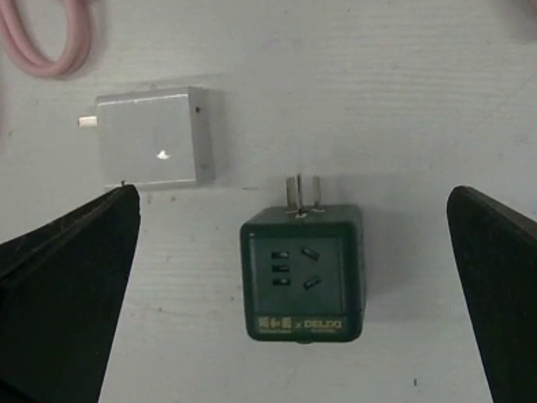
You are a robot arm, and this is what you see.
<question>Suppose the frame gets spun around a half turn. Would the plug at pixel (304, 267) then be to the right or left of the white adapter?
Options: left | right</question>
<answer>left</answer>
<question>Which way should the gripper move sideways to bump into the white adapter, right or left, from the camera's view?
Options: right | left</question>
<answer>left</answer>
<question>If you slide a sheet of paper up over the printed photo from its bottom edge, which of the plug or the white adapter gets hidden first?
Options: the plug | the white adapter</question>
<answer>the plug</answer>
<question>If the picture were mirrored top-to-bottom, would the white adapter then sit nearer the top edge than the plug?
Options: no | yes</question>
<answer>no</answer>
